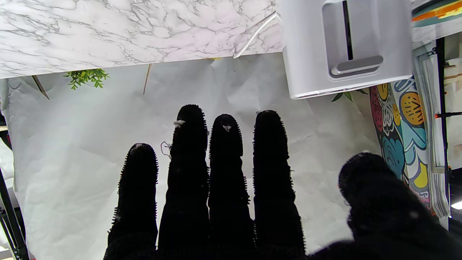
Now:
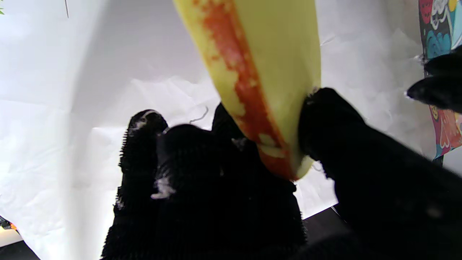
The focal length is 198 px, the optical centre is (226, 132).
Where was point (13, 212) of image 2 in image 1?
[40, 249]
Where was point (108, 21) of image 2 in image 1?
[170, 101]
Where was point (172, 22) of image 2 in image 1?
[217, 109]
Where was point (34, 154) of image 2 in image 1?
[81, 195]
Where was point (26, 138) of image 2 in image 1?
[80, 181]
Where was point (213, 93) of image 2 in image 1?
hidden
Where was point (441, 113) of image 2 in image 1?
hidden
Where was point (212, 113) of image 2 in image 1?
hidden
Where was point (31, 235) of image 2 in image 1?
out of view
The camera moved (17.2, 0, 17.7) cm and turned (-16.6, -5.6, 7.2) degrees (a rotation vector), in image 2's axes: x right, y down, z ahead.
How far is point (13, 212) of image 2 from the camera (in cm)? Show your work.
In image 1: (40, 249)
Lens distortion: too large to triangulate
Estimated depth ≈ 61.0 cm
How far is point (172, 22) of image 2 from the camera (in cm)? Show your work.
In image 1: (217, 109)
Lens distortion: small
Without the rotation = (217, 109) rotated by (16.6, 5.6, -7.2) degrees = (230, 47)
Shift in x = 230 - 172 = 58 px
Pixels from centre = 230 - 226 = 4 px
Depth = (focal length * move right - pixels from centre * move ahead) / shift = (198 * 17.2 - 4 * 17.7) / 58 = (3405.6 - 70.8) / 58 = 3334.8 / 58 = 57.5 cm
